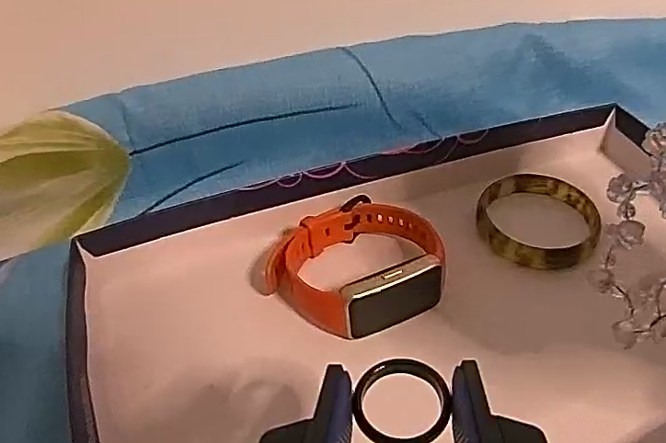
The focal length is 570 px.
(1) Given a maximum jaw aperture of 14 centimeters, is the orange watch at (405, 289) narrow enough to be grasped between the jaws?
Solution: yes
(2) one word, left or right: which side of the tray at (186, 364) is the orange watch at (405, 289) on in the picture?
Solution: right
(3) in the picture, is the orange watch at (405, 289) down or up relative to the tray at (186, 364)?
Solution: up
